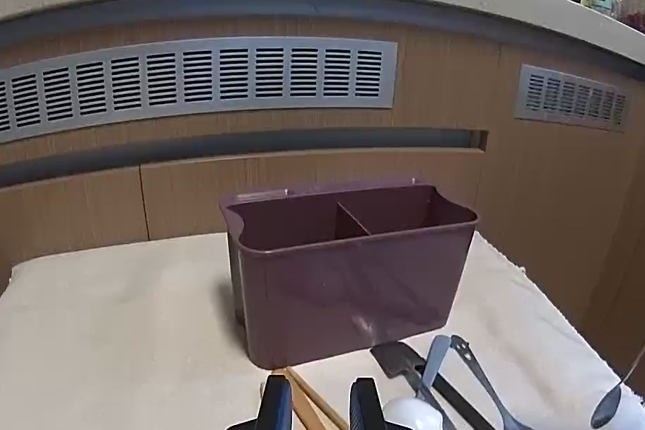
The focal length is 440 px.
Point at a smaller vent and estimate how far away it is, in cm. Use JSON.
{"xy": [554, 96], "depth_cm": 53.4}
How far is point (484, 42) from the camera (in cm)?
46.6
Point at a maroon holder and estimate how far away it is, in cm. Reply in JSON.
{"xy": [341, 269], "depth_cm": 29.1}
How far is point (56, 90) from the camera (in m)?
0.357
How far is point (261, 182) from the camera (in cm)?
48.7
